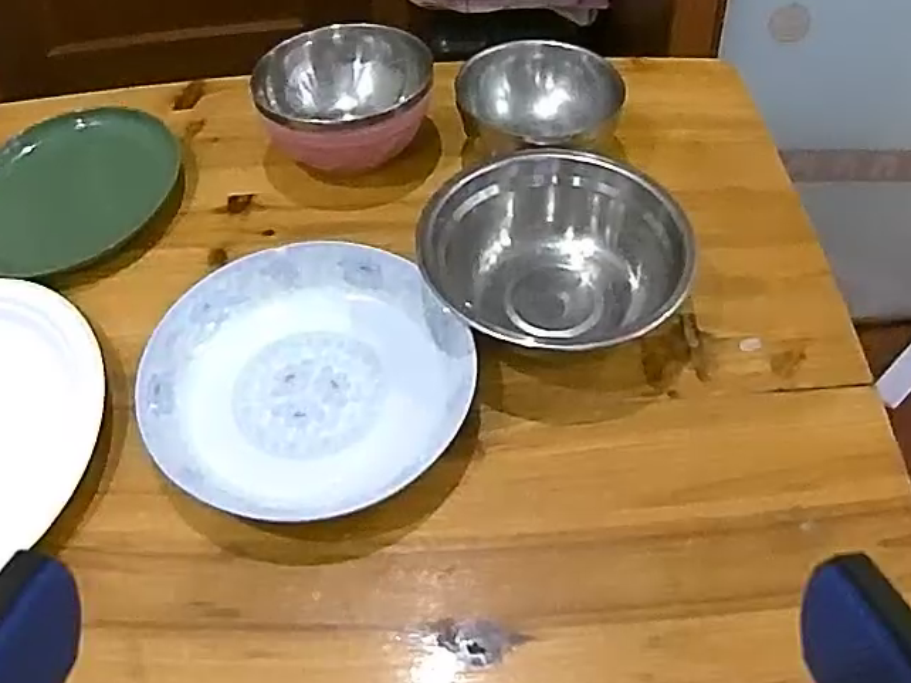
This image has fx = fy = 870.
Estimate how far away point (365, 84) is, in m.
0.584
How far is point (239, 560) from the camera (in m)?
0.404
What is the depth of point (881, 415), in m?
0.439
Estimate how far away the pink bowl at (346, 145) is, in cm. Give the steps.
Physical span: about 9.1 cm
Edges: (279, 150), (419, 127)
Span in the image = sqrt((419 - 279)^2 + (150 - 127)^2) = 142 px
Depth = focal length * physical span / span in the image = 870 * 9.1 / 142 = 55.8 cm
